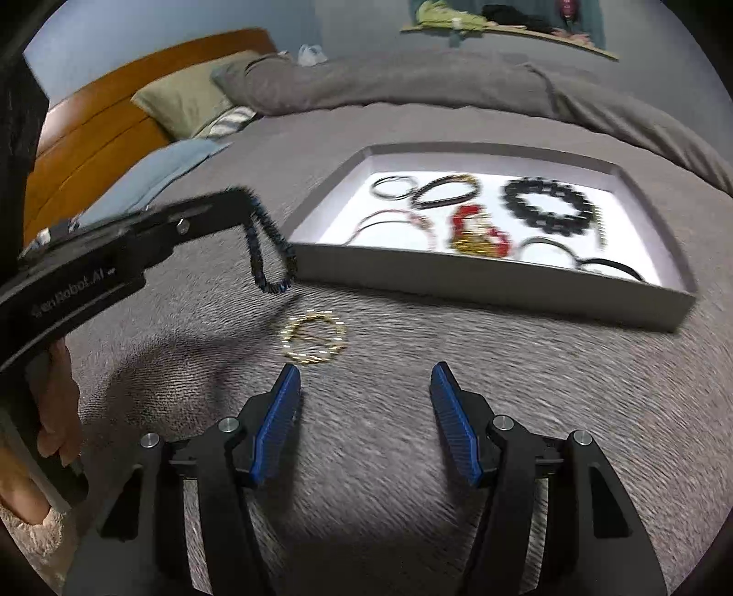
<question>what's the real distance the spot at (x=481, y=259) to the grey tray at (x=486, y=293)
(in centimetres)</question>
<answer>About 2.4 centimetres, straight-line.</answer>
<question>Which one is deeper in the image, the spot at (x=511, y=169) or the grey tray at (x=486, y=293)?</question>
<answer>The farther one is the spot at (x=511, y=169).</answer>
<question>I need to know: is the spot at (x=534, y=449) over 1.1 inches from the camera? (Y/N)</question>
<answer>Y</answer>
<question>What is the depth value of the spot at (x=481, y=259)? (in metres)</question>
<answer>It's roughly 0.126 metres from the lens.</answer>
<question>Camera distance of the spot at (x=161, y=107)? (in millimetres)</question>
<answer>I'd say 684 millimetres.</answer>
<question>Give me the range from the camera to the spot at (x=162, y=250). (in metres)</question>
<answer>0.082 metres or so.</answer>
